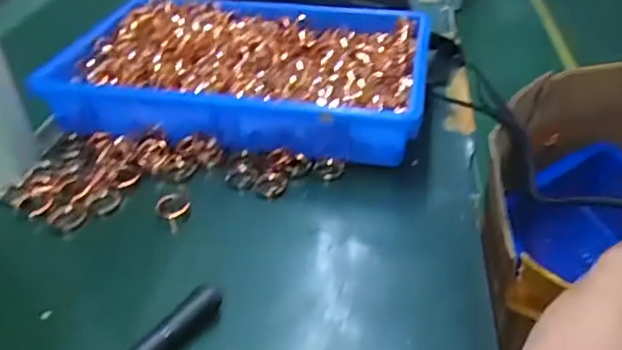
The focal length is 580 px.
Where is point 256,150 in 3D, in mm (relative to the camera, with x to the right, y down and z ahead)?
(-51, -23, 540)

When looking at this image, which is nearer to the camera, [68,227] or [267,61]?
[68,227]

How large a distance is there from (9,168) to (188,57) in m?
0.224

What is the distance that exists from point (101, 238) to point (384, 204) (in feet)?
0.767

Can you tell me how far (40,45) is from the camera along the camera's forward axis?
1.657m

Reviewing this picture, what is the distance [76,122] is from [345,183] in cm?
26.8

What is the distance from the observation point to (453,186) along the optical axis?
0.507 meters

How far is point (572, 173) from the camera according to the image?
0.831 meters

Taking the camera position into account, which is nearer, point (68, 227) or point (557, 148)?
point (68, 227)

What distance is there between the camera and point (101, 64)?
0.605 m

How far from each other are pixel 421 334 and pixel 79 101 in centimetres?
37.5

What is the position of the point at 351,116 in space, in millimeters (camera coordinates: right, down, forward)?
(34, -49, 488)

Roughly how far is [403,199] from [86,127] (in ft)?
1.022

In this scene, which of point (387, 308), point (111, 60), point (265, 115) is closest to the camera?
point (387, 308)

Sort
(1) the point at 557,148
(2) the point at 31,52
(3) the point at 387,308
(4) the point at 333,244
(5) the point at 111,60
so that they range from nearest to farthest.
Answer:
(3) the point at 387,308, (4) the point at 333,244, (5) the point at 111,60, (1) the point at 557,148, (2) the point at 31,52

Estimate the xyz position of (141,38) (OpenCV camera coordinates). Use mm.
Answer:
(-189, -153, 651)

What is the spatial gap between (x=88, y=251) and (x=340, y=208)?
0.204 metres

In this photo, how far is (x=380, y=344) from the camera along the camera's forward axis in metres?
0.379

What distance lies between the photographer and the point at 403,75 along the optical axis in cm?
61.2

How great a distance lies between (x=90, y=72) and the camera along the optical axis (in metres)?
0.611

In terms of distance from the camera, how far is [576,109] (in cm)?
81.3

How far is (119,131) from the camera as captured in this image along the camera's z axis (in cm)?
55.7
